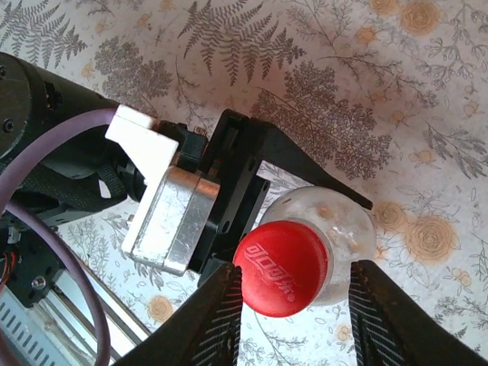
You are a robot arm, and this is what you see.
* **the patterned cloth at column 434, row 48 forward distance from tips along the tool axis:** 11.5 inches
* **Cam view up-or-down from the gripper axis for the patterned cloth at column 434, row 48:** up
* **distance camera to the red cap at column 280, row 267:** 4.3 inches
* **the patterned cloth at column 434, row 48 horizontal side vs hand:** right
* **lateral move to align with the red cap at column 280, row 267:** left: 0.2 inches
